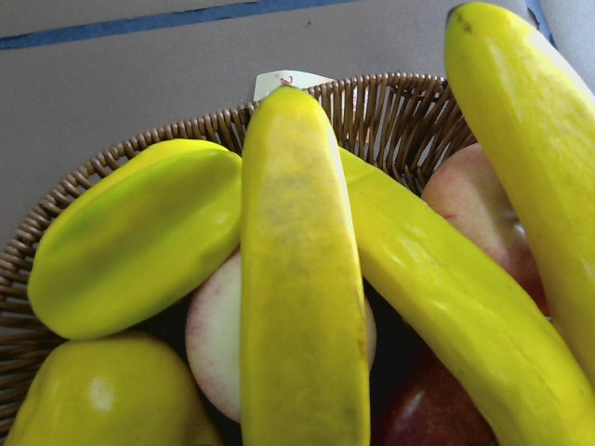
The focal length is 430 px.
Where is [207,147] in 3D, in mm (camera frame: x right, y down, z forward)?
(-38, -31, 182)

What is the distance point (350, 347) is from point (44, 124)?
22.1 centimetres

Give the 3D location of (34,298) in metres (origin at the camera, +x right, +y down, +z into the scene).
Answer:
(-0.101, 0.030, 0.164)

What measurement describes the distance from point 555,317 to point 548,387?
0.086 feet

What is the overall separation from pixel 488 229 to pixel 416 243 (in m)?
0.04

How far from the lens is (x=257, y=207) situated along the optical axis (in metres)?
0.14

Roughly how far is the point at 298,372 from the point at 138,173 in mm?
96

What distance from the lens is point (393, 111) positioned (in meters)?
0.23

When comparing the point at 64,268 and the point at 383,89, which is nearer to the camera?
the point at 64,268

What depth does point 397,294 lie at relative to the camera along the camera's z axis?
0.15 meters

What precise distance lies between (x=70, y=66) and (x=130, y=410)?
0.20 m

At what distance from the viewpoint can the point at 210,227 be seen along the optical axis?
0.17 meters

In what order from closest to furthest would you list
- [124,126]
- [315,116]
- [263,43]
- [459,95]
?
1. [315,116]
2. [459,95]
3. [124,126]
4. [263,43]

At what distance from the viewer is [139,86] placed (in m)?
0.26

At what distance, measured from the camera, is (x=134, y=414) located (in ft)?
0.49

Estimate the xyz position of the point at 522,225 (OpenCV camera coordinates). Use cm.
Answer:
(8.4, 0.1, 16.2)

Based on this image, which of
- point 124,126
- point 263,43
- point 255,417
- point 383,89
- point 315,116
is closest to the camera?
point 255,417

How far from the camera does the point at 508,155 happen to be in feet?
0.52

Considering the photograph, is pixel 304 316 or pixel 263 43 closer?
pixel 304 316

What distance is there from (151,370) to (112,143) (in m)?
0.14

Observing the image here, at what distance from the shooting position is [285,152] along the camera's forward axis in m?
0.14

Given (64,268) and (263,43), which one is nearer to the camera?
(64,268)

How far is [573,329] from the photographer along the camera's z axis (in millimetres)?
145
